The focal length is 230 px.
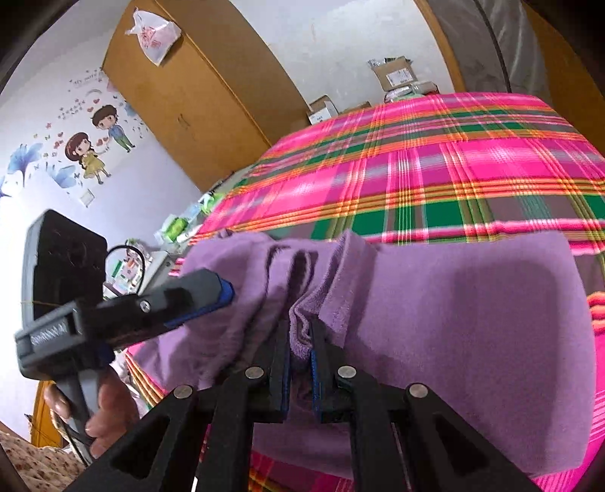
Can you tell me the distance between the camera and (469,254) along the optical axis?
0.118 metres

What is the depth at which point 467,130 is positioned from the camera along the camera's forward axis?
0.238m

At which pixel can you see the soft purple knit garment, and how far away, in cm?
(453, 303), 10.9 cm

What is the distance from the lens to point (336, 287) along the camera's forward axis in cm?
13.9

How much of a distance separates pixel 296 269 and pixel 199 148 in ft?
4.648

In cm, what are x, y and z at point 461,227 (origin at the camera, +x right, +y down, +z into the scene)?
(13.8, -3.4, 16.4)

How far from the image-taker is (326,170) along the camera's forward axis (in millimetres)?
350

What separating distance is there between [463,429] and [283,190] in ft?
1.281

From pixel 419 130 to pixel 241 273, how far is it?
13.75 inches

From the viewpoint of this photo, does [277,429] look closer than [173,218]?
Yes

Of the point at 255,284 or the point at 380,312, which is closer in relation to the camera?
the point at 380,312

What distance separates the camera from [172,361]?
202mm

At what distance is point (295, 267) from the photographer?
7.67 inches

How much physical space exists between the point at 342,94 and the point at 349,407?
1.576 meters

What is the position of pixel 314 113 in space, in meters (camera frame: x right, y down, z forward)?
(0.090, -0.977, 1.256)

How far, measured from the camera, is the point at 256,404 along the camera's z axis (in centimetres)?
6.7

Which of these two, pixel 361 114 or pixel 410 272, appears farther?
pixel 361 114

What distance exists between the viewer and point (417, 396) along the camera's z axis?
0.061 meters
